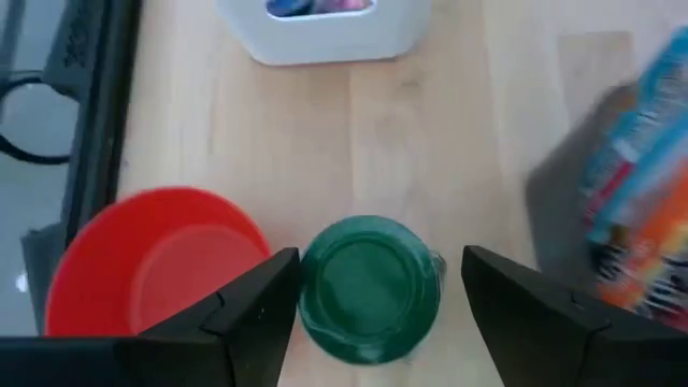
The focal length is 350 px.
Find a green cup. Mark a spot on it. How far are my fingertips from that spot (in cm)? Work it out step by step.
Where the fingertips would meet: pixel (379, 258), depth ≈ 11.0 cm
Green cup: pixel (369, 287), depth ≈ 9.8 cm
Forward = object depth - fingertip depth = 9.8 - 11.0 = -1.2 cm
Right of the fingertips ≈ -0.4 cm
Down from the fingertips ≈ 0.6 cm
Straight-line distance = sqrt(forward^2 + right^2 + down^2) = sqrt((-1.2)^2 + (-0.4)^2 + 0.6^2) = 1.4 cm
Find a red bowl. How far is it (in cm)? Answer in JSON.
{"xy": [151, 268], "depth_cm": 20.0}
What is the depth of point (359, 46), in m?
0.208
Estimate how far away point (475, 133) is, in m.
0.215
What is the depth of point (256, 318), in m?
0.071
